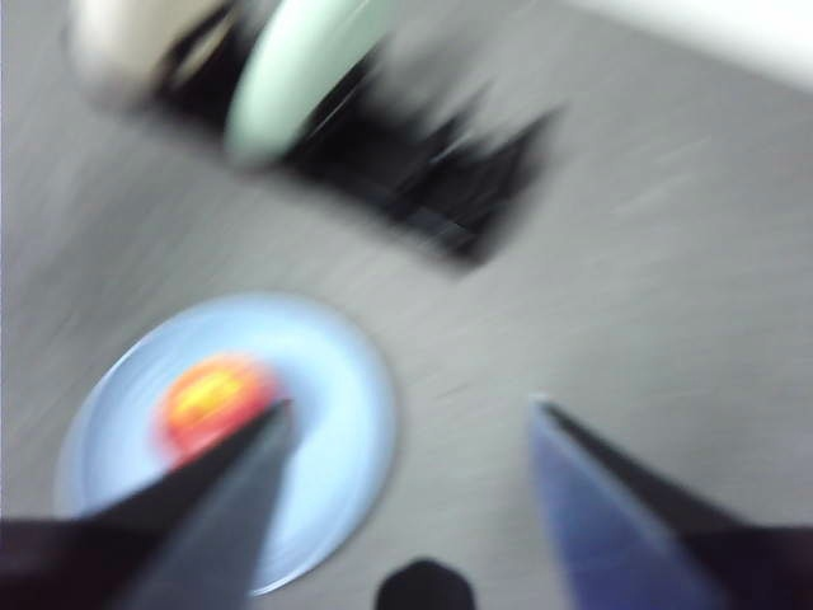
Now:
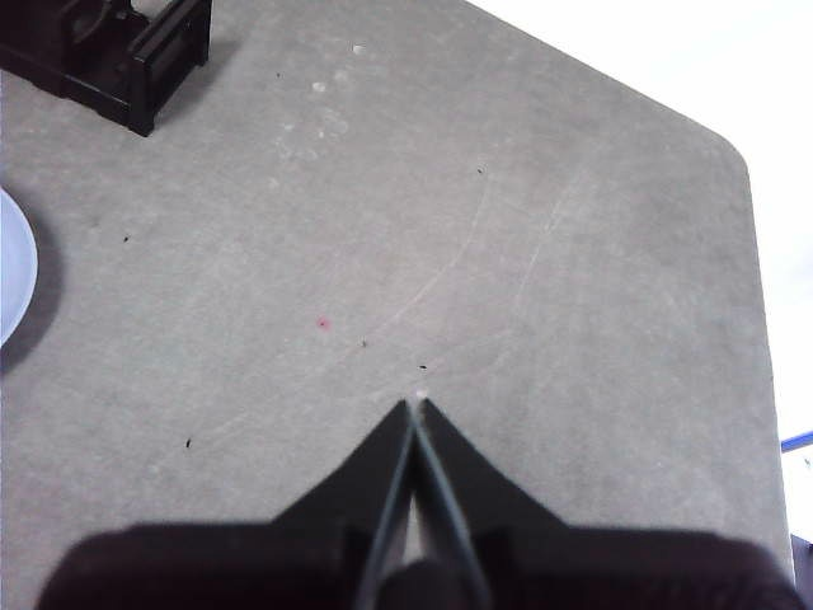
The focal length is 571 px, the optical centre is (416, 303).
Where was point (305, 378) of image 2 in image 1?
hidden
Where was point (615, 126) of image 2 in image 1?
out of view
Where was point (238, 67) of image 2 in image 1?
[559, 183]
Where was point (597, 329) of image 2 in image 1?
out of view
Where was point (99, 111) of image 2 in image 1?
[436, 245]
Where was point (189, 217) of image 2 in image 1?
[520, 357]
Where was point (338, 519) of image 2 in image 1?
on the gripper
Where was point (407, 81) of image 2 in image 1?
[745, 177]
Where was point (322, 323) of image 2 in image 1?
hidden
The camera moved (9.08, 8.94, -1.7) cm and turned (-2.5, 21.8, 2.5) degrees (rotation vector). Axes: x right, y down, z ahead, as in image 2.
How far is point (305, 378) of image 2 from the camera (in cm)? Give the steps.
Same point in image 1: hidden, so can't triangulate
Depth by eye ~ 42.8 cm
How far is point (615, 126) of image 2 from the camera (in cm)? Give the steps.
Same point in image 1: out of view, so can't triangulate
Depth by eye ~ 73.1 cm
